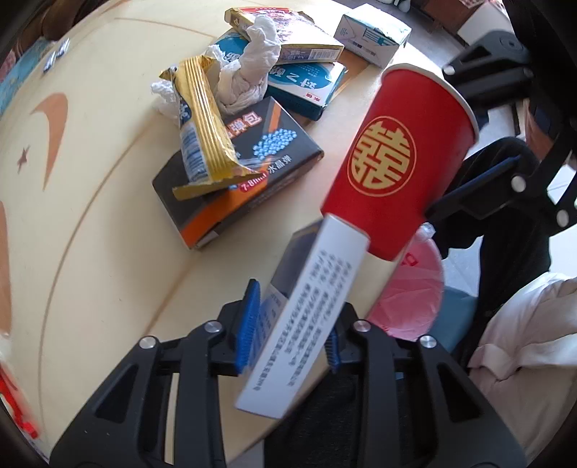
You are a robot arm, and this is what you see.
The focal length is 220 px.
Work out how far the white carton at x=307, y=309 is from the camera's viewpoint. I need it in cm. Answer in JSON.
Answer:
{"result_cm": 7.3}
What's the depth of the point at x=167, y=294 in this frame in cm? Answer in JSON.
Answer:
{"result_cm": 12.3}
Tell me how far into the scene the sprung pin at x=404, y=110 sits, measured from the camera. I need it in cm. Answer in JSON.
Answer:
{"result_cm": null}
